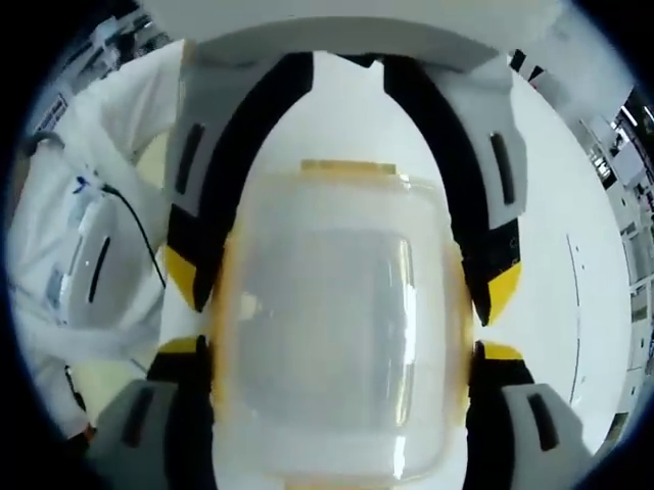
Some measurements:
is point [314, 93] nearer to camera compared to point [314, 270]
Answer: nope
Distance, point [327, 234] to point [368, 379]?
Answer: 5.4 inches
Can you tell how far point [334, 114] is from the camera?
Answer: 10.7 inches
Report the depth difference of point [327, 234] with respect to point [368, 379].
Answer: 1.8 inches
what depth is point [339, 309] at
Answer: 7.1 inches
the depth at point [344, 384]?
Answer: 6.2 inches
